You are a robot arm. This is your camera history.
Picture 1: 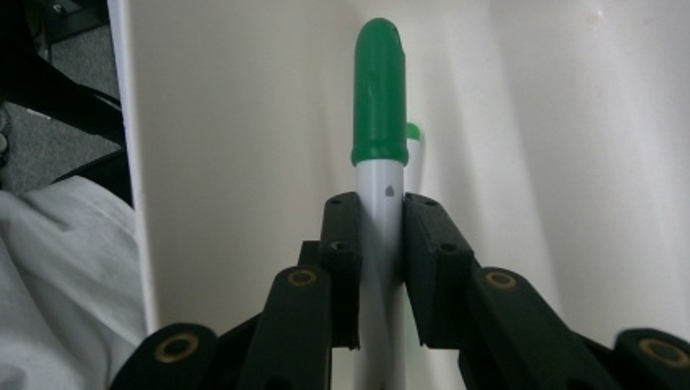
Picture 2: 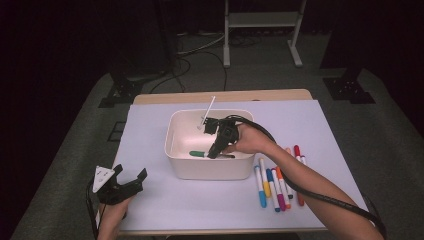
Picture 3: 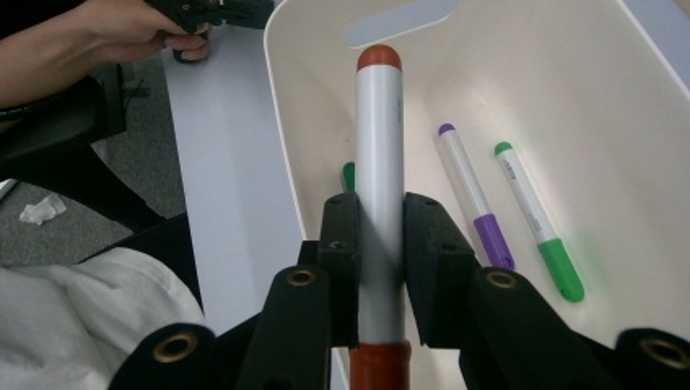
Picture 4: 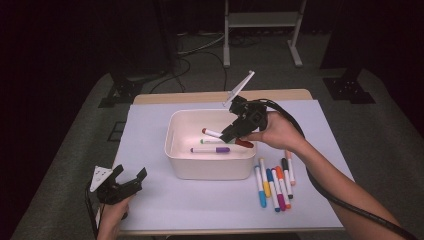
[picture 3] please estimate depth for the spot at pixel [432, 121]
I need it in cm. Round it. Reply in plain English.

Estimated at 32 cm.

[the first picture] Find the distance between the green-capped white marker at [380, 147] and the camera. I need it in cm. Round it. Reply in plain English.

Looks like 10 cm.

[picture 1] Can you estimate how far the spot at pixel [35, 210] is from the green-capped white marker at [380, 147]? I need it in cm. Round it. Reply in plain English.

Roughly 38 cm in a straight line.

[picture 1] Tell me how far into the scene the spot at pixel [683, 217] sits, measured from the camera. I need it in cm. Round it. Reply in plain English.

About 16 cm from the camera.

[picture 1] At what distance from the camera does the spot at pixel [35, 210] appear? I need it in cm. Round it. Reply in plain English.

33 cm or so.

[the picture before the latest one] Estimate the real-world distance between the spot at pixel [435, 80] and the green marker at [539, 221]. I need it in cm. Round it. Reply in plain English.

Somewhere around 15 cm.

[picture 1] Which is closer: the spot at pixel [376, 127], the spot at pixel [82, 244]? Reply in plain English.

I'd say the spot at pixel [376, 127].

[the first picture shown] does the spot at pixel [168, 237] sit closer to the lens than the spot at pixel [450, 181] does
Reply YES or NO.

YES.

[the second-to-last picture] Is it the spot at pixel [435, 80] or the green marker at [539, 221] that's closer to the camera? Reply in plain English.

Looks like the green marker at [539, 221].

